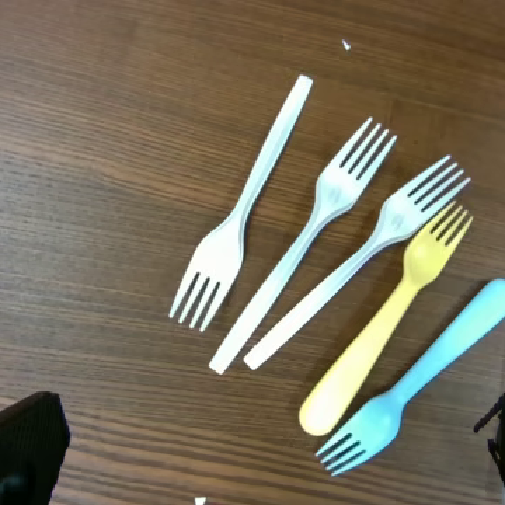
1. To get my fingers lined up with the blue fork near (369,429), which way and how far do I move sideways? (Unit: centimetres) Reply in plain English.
It's 4.8 centimetres to the right.
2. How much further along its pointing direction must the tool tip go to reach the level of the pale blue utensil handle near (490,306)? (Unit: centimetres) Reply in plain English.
Approx. 16.3 centimetres.
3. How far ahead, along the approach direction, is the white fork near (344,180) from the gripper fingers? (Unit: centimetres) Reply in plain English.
Roughly 19.5 centimetres ahead of the tips.
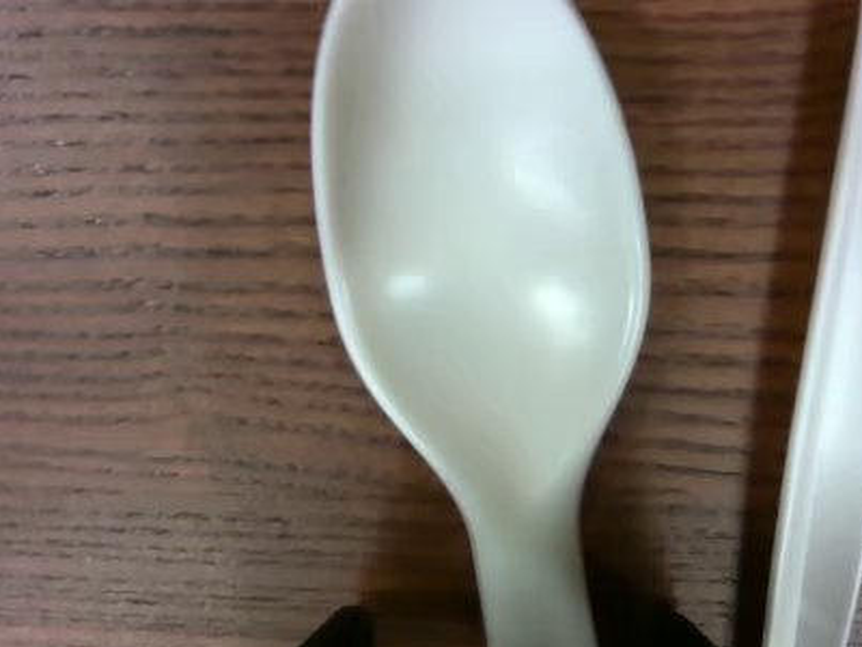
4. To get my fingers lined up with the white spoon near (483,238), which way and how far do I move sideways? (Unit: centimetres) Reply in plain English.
It's 0.2 centimetres to the left.
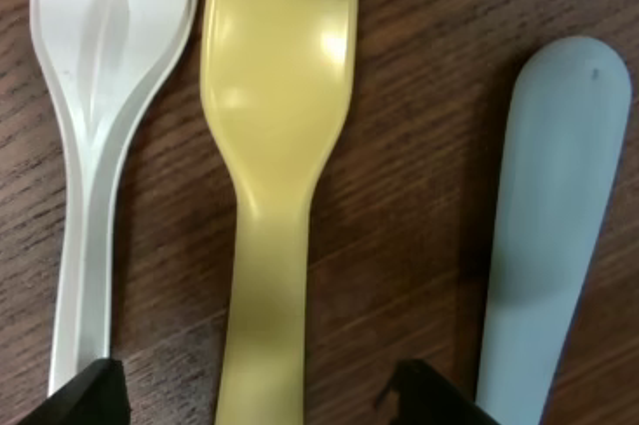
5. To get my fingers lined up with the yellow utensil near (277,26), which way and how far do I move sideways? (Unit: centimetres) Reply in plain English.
It's 0.3 centimetres to the right.
